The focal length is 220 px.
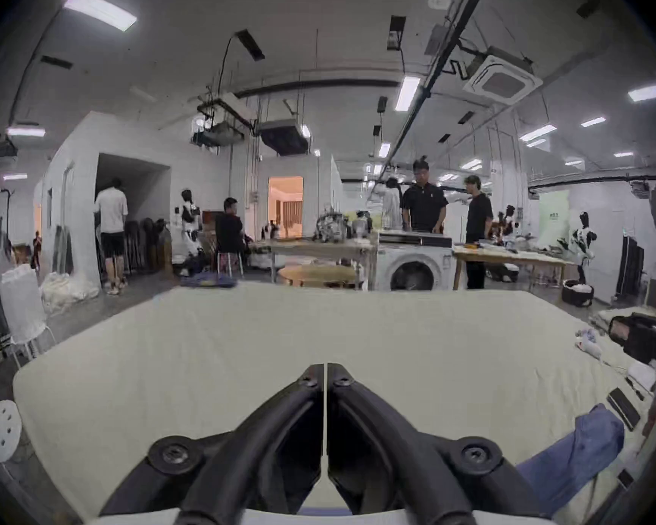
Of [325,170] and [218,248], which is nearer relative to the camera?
[218,248]

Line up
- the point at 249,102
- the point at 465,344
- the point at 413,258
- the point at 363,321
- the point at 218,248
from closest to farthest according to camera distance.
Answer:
1. the point at 465,344
2. the point at 363,321
3. the point at 413,258
4. the point at 218,248
5. the point at 249,102

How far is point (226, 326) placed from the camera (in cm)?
59.8

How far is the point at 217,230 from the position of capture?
10.689 ft

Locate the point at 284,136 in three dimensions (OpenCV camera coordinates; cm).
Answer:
(-110.3, -330.5, 496.8)

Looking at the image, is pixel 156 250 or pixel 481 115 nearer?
pixel 156 250

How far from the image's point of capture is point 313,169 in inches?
245.15

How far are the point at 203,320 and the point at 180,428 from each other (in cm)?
42.7

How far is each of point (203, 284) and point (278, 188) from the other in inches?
241.88

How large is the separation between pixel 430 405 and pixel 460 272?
1549mm

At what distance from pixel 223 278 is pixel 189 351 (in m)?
0.620

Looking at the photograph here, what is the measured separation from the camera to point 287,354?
49.7 centimetres

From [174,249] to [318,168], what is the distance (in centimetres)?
462.6

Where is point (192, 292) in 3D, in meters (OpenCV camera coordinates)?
(-0.615, 0.134, 0.844)

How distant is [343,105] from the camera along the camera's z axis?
618.2 cm

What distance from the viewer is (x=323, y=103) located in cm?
602.0

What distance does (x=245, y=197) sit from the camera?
19.073 feet

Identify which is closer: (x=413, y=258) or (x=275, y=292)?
(x=275, y=292)

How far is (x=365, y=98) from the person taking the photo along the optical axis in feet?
18.634

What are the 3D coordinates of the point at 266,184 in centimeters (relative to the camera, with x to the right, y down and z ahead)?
(-194.2, -250.1, 643.7)

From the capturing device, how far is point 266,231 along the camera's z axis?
3706 mm

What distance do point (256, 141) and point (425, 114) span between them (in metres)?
6.003

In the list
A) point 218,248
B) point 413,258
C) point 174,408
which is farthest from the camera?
point 218,248
